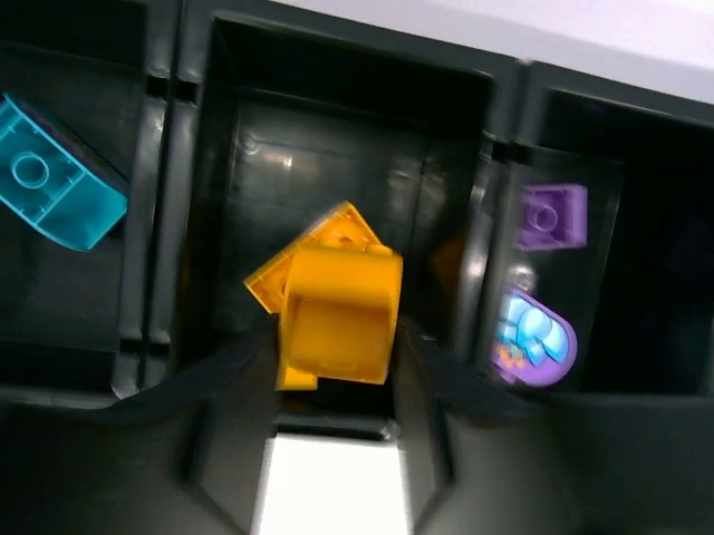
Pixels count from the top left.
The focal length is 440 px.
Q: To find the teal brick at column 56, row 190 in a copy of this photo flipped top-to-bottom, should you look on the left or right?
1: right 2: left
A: 2: left
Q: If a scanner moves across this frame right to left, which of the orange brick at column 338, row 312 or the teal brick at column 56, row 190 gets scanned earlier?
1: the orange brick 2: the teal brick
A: 1: the orange brick
